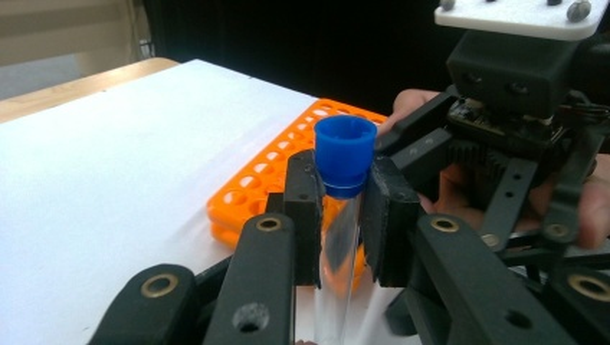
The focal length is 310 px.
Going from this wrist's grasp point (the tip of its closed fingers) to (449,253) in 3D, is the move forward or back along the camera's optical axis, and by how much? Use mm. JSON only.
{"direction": "back", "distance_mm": 48}

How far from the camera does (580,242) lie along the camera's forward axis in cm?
14.1

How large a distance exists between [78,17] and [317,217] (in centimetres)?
182.5

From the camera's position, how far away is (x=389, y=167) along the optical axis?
0.096 m

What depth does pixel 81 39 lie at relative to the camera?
145.5 centimetres

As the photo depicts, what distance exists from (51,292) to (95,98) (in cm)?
31.2

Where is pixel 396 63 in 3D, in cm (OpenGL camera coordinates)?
(29.2, 34.7, -99.3)

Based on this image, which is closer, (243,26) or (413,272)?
(413,272)

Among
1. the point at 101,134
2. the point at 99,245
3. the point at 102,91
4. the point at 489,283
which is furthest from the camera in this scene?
the point at 102,91

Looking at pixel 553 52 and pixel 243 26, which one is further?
pixel 243 26

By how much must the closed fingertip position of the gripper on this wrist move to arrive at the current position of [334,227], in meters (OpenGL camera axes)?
(0.000, -0.016, 0.010)

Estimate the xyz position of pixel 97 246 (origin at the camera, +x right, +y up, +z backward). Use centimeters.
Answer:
(-16.6, -5.9, -24.7)

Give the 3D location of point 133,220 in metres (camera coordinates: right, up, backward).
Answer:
(-0.151, -0.042, -0.273)

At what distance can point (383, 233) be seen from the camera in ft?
0.266

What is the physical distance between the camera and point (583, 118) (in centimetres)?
14.1

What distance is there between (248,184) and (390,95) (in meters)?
0.897

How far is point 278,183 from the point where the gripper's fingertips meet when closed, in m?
0.156

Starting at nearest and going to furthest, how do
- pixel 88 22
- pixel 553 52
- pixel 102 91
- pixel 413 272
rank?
1. pixel 413 272
2. pixel 553 52
3. pixel 102 91
4. pixel 88 22

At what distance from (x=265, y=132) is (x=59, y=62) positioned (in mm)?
2075

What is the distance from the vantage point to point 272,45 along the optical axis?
122.1 centimetres

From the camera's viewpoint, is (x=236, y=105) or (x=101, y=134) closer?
(x=101, y=134)

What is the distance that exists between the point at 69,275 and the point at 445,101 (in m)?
0.281

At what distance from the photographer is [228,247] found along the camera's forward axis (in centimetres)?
26.2

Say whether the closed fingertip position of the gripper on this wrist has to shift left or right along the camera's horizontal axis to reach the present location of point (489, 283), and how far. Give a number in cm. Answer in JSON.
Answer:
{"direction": "right", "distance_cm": 2.3}

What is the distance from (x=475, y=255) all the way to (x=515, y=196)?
0.083 m

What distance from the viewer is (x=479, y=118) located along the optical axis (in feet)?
0.516

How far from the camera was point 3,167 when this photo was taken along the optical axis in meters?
0.304
